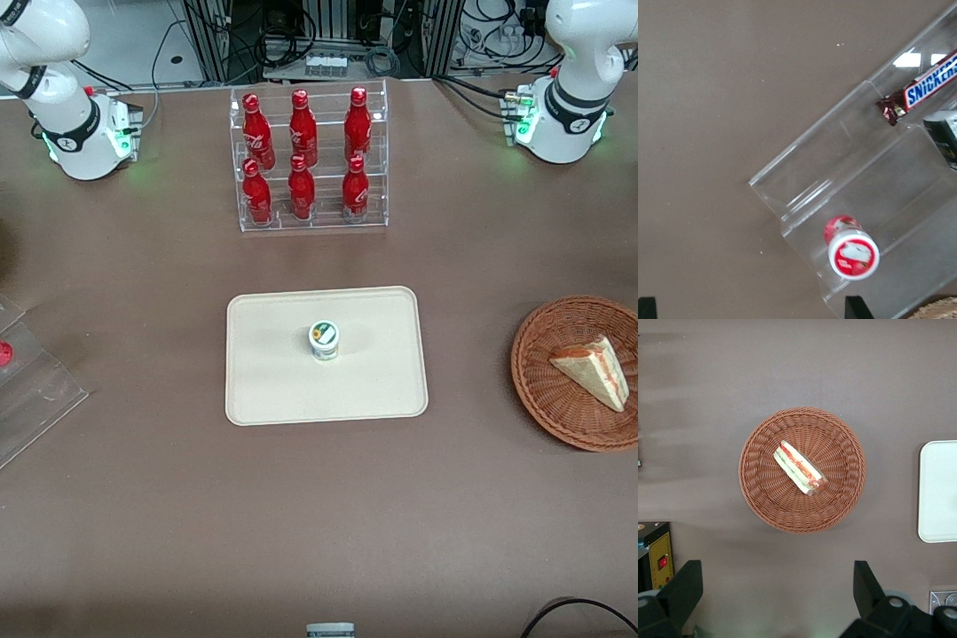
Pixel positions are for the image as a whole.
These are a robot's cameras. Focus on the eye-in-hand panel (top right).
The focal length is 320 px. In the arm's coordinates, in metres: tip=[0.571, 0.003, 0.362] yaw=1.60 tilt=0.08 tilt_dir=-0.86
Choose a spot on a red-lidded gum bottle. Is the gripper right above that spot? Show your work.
Red-lidded gum bottle: pixel (852, 250)
Spot straight below the gripper: (781, 181)
Error right in the image ≈ 0.085 m
Error up in the image ≈ -0.052 m
Image right, in the arm's axes = (cos(yaw), sin(yaw)) = (cos(1.60), sin(1.60)) = (-0.029, 1.000)
Image up, in the arm's axes = (-sin(yaw), cos(yaw)) = (-1.000, -0.029)
Move = error right × image right + error up × image up = 0.085 × (-0.029, 1.000) + (-0.052) × (-1.000, -0.029) = (0.050, 0.087) m
New position = tip + move = (0.571, 0.003) + (0.050, 0.087) = (0.621, 0.090) m
Length of the move = √(0.050² + 0.087²) = 0.100 m
Lined up (within 0.02 m)? 0.100 ≥ 0.02, so no
